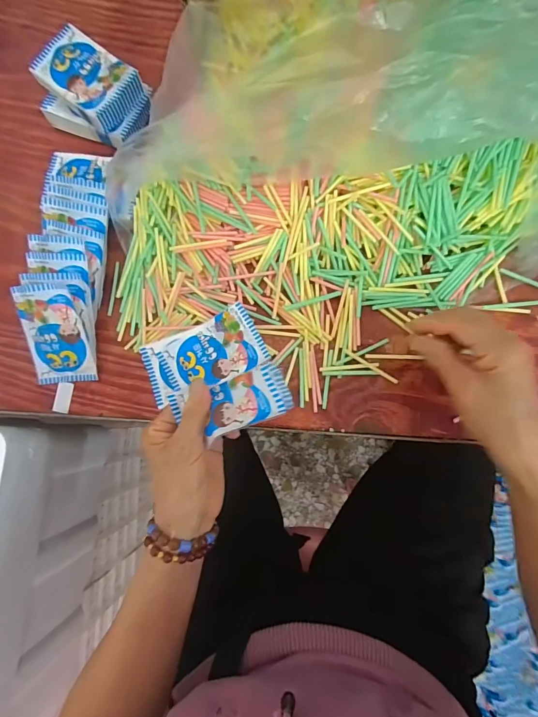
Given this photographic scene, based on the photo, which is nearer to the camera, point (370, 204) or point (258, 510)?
point (370, 204)

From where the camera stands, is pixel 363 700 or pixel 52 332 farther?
pixel 52 332

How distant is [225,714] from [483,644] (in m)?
0.32

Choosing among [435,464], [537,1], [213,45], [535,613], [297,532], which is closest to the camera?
[537,1]

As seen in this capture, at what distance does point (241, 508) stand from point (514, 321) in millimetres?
407

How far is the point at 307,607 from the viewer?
47.1 cm

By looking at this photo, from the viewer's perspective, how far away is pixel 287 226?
379mm

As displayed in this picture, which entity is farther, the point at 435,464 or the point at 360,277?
the point at 435,464

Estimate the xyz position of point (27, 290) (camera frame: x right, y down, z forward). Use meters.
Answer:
(-0.240, -0.067, 0.360)

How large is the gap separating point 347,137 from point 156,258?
0.733 feet

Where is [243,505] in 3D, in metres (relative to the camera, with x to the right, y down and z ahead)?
(-0.036, 0.207, 0.512)

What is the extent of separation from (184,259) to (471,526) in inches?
18.31

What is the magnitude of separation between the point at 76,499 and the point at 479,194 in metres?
0.61

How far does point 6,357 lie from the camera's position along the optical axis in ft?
1.32

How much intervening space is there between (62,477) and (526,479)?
49.6 cm

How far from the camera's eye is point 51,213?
0.38 m

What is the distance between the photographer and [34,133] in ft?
1.44

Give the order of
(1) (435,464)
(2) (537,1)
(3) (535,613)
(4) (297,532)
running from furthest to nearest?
(4) (297,532) → (1) (435,464) → (3) (535,613) → (2) (537,1)

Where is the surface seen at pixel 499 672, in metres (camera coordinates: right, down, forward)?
(0.414, 0.565, 0.654)

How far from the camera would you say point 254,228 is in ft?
1.23

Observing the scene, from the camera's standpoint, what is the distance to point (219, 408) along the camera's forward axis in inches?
11.46

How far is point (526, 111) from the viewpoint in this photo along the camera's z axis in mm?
276

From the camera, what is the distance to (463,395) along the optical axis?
278 millimetres
